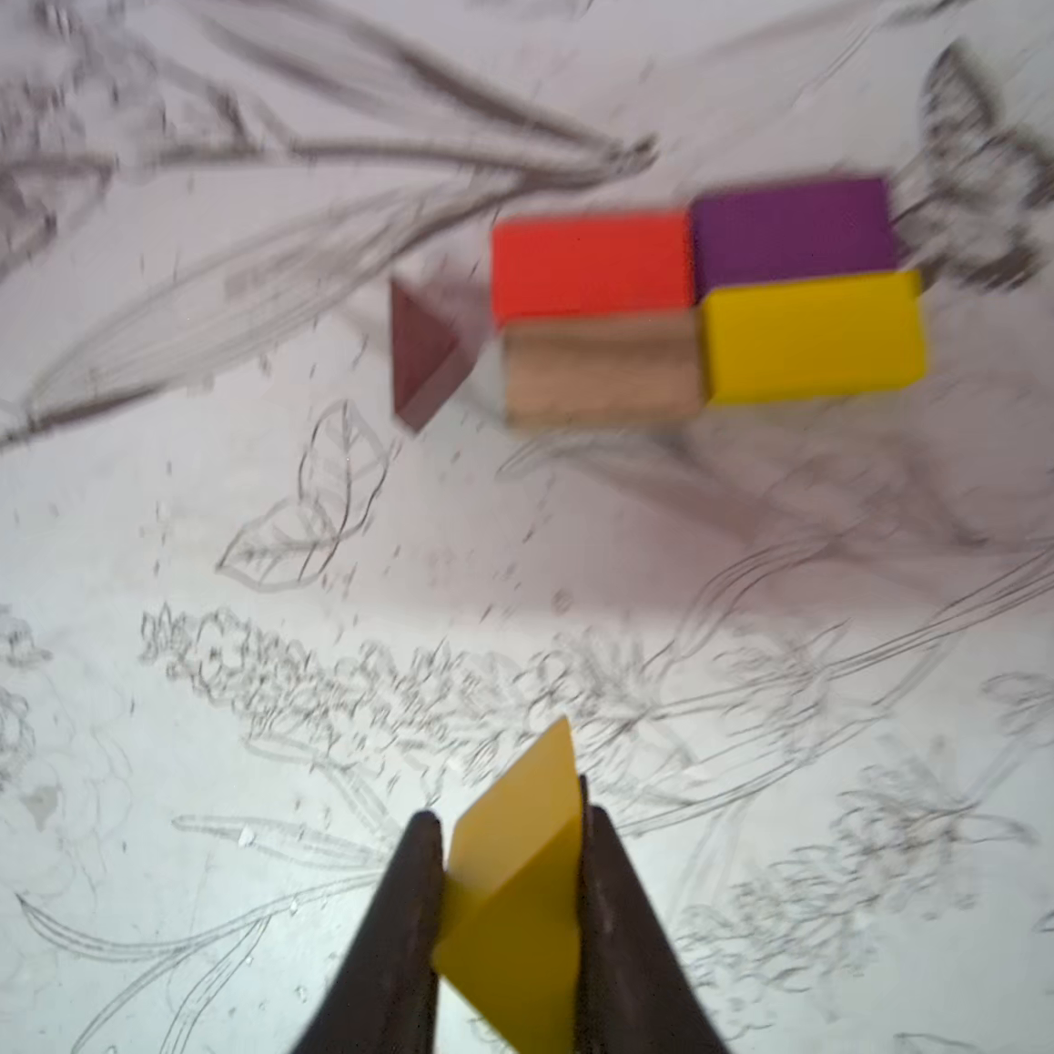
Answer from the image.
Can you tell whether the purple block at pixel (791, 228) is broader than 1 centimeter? Yes
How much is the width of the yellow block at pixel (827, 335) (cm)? The yellow block at pixel (827, 335): about 3.3 centimeters.
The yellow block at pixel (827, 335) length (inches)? It measures roughly 2.4 inches.
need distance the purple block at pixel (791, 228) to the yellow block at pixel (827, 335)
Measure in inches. The distance is about 1.3 inches.
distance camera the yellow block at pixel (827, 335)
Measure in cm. About 18.2 centimeters from the camera.
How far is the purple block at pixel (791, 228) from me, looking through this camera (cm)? Roughly 18.6 centimeters from the viewpoint.
